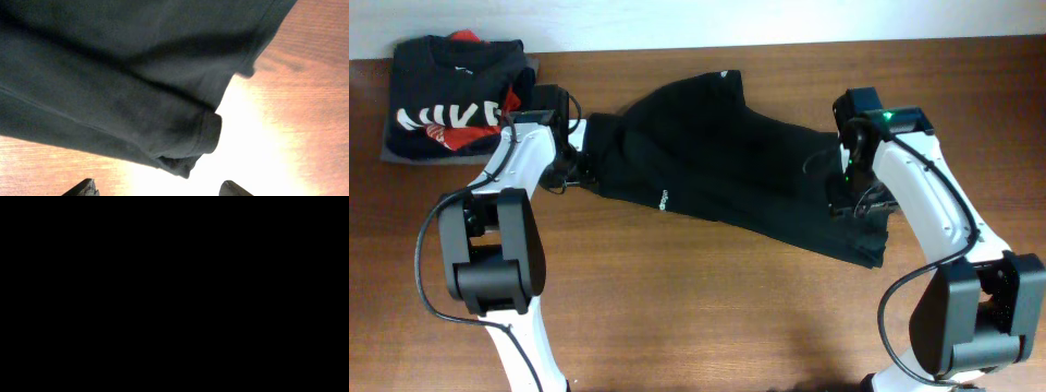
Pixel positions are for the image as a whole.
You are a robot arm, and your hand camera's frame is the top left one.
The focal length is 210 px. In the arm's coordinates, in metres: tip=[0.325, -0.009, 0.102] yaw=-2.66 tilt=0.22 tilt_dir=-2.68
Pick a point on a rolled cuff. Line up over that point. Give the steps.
Rolled cuff: pixel (210, 133)
Spot straight below the gripper: (133, 107)
Gap right in the image ~ 0.065 m
Gap up in the image ~ -0.023 m
Image right, in the arm's axes = (cos(yaw), sin(yaw)) = (cos(-2.66), sin(-2.66)) = (-0.886, -0.463)
Image up, in the arm's axes = (-sin(yaw), cos(yaw)) = (0.463, -0.886)
Move = gap right * image right + gap up * image up = 0.065 * (-0.886, -0.463) + (-0.023) * (0.463, -0.886) = (-0.068, -0.010) m
Goal = tip + move = (0.325, -0.009) + (-0.068, -0.010) = (0.257, -0.019) m
Distance to move = sqrt((-0.068)**2 + (-0.010)**2) = 0.069 m
Lined up to begin with (within 0.02 m)? 0.069 >= 0.02, so no
